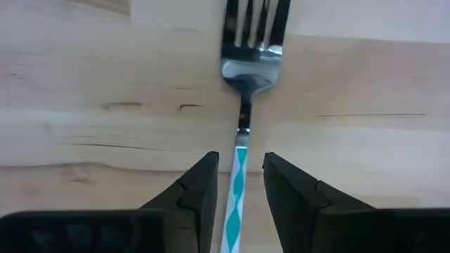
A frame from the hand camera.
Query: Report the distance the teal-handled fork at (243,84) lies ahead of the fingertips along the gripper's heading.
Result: about 1.7 centimeters
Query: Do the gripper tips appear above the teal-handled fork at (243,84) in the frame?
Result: no
